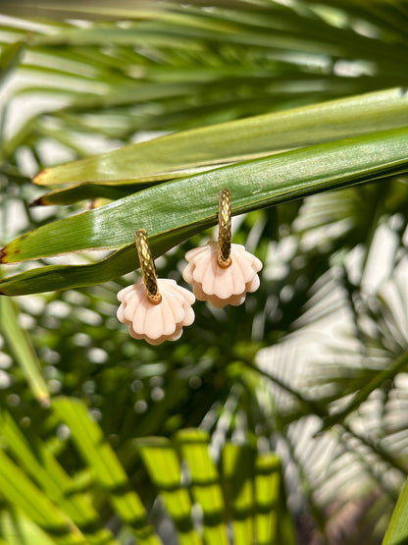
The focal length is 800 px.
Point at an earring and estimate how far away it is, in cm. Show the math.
Location: (222, 265)
Opposite edges: (221, 307), (224, 190)
Span in pixels = √((224 - 221)² + (307 - 190)²) = 117 px
True span ≈ 2.6 cm
Depth = focal length × true span / span in pixels = 800 × 2.6 / 117 = 17.8 cm
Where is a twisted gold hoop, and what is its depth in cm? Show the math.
Location: (224, 229)
Opposite edges: (224, 190), (224, 267)
Span in pixels = 267 - 190 = 77 px
True span ≈ 1.6 cm
Depth = focal length × true span / span in pixels = 800 × 1.6 / 77 = 16.6 cm
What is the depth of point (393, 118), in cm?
19.3
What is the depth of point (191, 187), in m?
0.161
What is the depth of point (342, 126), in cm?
19.4
